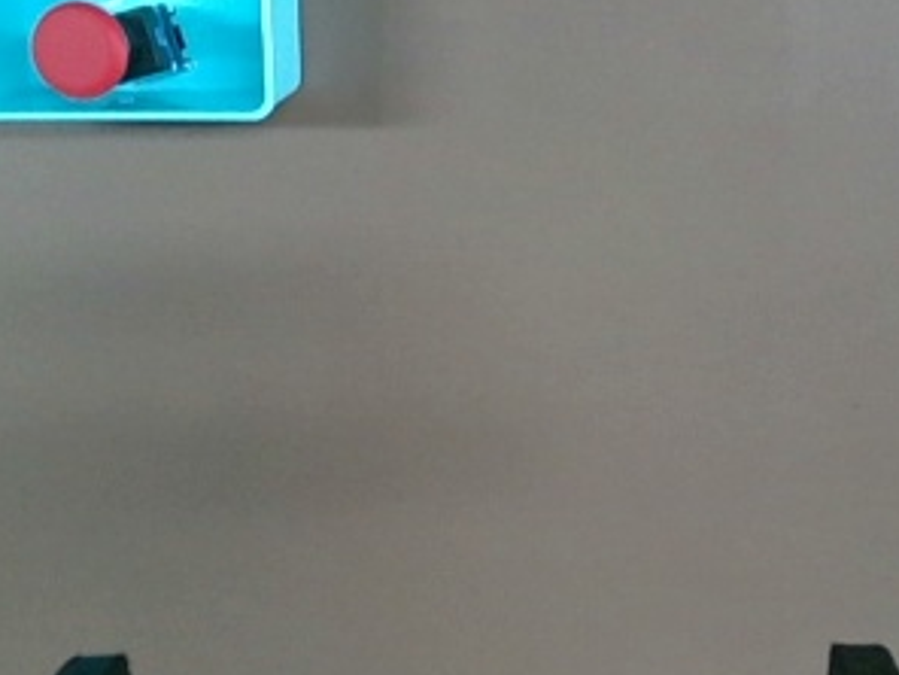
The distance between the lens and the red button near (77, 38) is 46.1 centimeters.
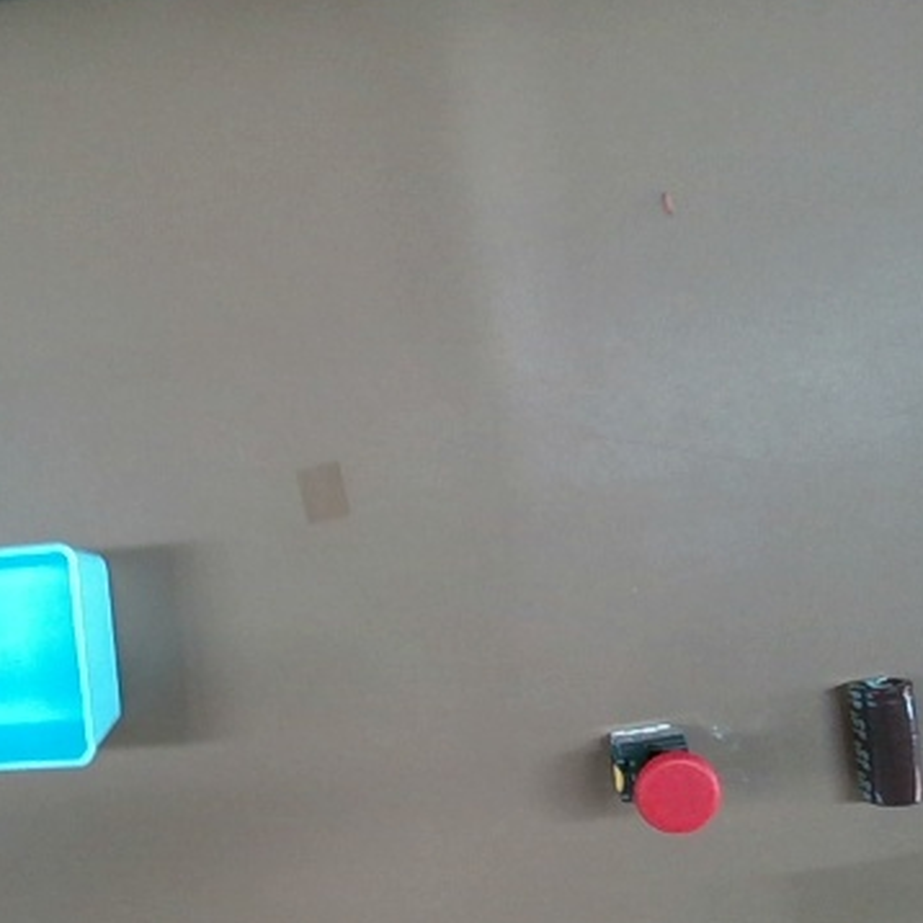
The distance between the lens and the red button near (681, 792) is 45.4 centimeters.
